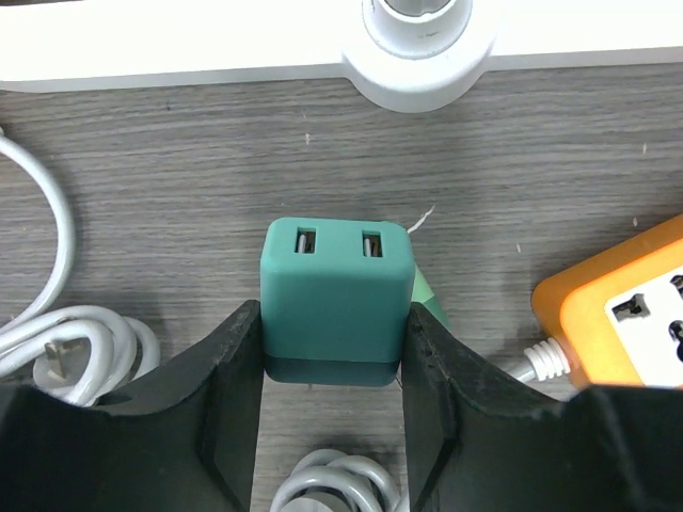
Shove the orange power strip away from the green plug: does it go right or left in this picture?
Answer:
Right.
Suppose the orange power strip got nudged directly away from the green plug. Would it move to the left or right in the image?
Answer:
Right.
